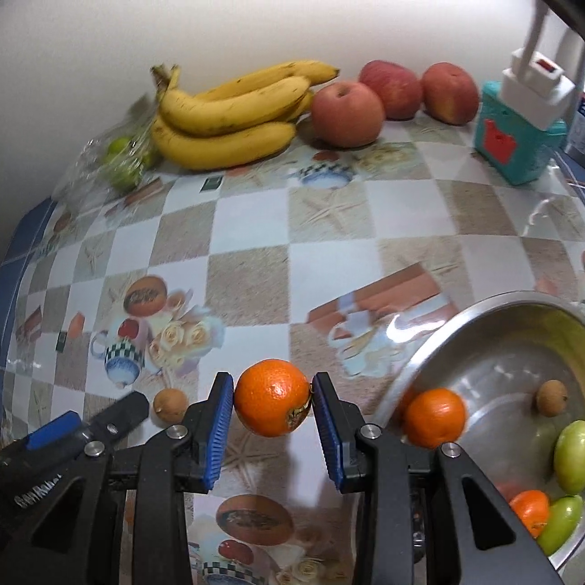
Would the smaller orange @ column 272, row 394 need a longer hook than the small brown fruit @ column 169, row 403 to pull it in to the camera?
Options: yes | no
no
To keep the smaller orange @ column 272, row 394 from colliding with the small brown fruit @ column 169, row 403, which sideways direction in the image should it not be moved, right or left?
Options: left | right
left
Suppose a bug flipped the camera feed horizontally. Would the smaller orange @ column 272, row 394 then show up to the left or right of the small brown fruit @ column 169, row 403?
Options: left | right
left
